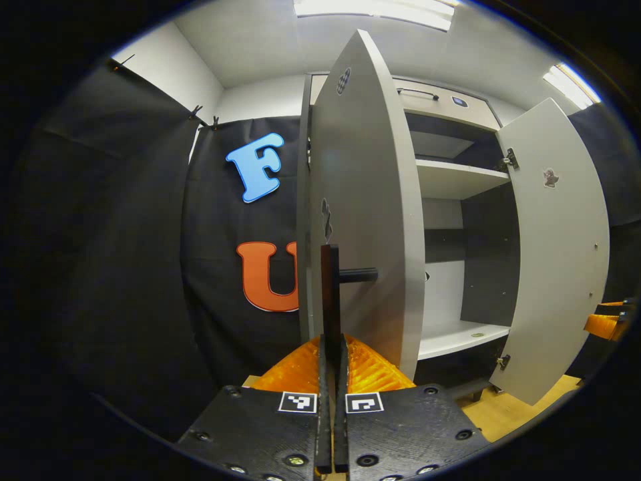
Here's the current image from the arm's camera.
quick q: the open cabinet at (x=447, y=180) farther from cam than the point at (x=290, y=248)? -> no
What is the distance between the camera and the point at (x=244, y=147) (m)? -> Maybe 0.826 meters.
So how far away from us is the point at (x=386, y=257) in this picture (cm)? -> It's about 12.8 centimeters away.
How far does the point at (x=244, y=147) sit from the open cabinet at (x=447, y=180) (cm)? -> It comes to 81.5 centimeters.
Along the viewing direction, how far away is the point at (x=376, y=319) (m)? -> Its depth is about 0.134 meters.
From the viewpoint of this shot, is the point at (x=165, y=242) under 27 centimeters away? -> no
